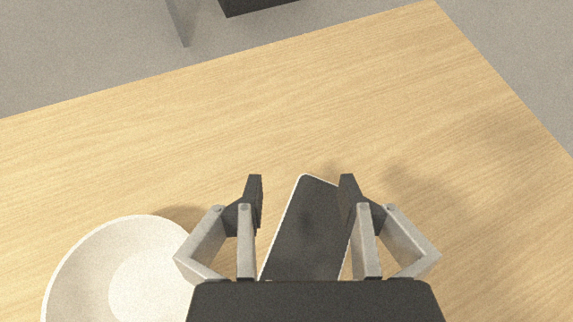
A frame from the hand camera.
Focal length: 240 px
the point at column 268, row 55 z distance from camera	12.1in
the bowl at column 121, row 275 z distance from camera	8.1in
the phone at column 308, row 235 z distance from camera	8.9in
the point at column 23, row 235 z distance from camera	8.4in
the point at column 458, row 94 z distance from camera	12.3in
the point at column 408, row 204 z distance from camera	10.0in
